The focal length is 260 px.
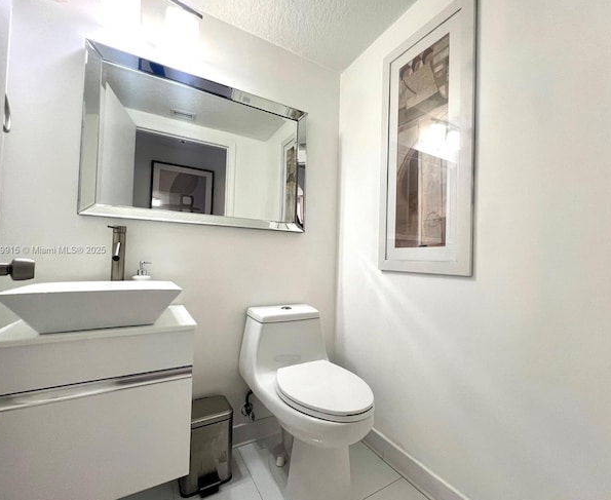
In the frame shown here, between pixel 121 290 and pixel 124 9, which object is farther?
pixel 124 9

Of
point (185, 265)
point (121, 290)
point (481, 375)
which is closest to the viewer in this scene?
point (121, 290)

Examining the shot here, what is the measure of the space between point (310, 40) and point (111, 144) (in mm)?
1175

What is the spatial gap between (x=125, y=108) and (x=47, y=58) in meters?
0.28

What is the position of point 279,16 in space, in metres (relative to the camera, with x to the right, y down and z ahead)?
(-0.13, -1.18, 1.32)

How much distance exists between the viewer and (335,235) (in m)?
1.69

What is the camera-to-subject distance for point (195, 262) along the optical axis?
126 centimetres

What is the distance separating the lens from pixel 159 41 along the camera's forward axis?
1214 millimetres

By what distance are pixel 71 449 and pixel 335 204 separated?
5.10 ft

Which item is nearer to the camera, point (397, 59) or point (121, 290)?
point (121, 290)

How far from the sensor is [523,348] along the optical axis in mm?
865

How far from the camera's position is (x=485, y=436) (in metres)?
0.95

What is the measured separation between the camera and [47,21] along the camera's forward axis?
1.00 m

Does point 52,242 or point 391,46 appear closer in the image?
point 52,242

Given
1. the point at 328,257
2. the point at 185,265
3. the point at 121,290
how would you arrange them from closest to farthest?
the point at 121,290 < the point at 185,265 < the point at 328,257

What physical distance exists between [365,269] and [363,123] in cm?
85

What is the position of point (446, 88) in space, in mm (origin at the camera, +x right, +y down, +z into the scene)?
(587, -675, 1107)

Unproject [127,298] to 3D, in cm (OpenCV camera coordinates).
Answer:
(-55, 15, 80)

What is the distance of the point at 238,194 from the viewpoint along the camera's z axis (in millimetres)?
1370

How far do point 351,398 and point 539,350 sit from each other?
2.03ft

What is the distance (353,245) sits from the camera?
156 centimetres

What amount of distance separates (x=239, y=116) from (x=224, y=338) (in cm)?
117

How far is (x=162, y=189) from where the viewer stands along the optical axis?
120cm
